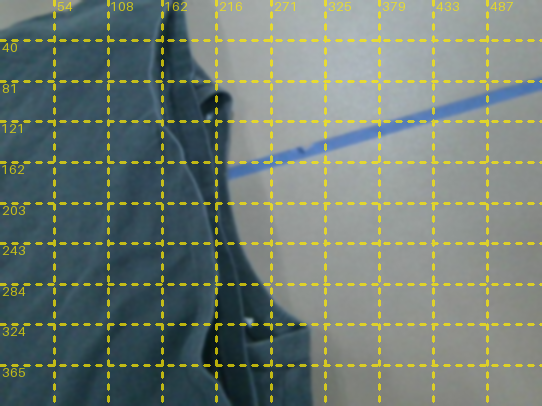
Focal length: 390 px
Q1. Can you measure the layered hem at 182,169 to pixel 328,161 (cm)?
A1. 10.1 centimeters

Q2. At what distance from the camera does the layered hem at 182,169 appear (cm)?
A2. 27.2 centimeters

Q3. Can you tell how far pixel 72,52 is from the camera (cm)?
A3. 34.8 centimeters

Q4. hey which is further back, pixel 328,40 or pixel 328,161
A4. pixel 328,40

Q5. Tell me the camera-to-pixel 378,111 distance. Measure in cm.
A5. 27.5 centimeters

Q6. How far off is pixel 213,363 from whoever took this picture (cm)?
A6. 21.7 centimeters

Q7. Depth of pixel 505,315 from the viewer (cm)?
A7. 21.0 centimeters

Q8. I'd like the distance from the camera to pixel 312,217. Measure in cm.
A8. 25.1 centimeters

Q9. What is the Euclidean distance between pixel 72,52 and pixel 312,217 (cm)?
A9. 26.7 centimeters

